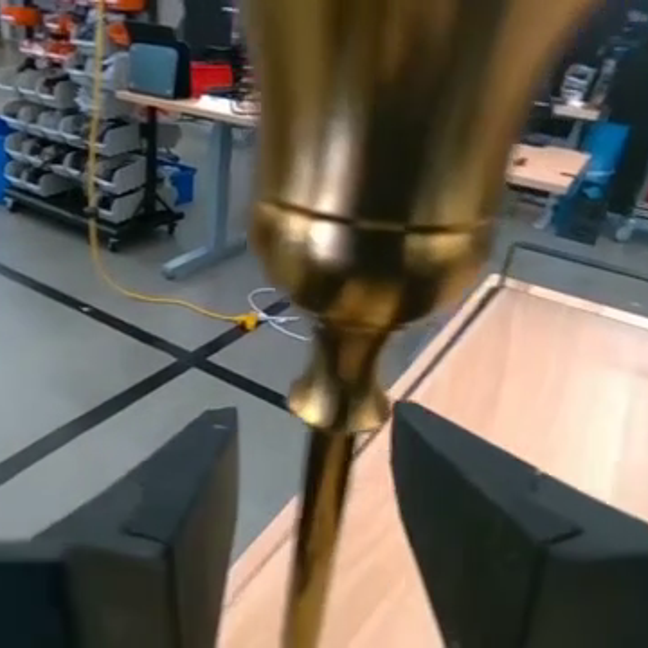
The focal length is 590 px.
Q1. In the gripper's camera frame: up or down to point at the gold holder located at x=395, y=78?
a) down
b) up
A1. b)

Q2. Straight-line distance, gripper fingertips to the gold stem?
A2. 17 mm

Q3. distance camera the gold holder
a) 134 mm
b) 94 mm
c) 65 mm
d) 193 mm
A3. c)

